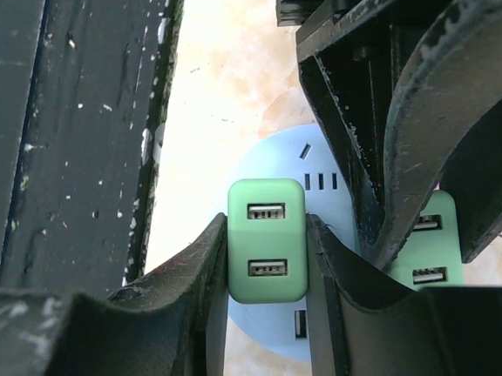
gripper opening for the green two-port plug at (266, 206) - 2.4 cm.
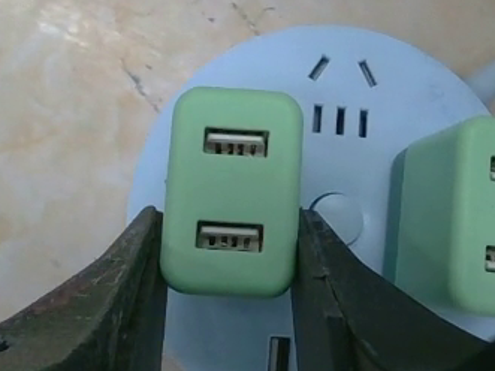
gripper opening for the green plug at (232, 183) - 2.5 cm.
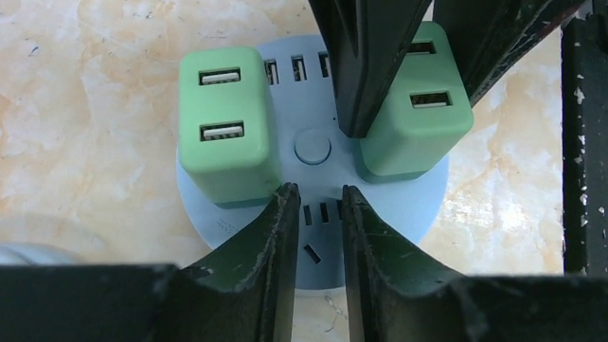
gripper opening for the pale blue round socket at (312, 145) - 1.4 cm.
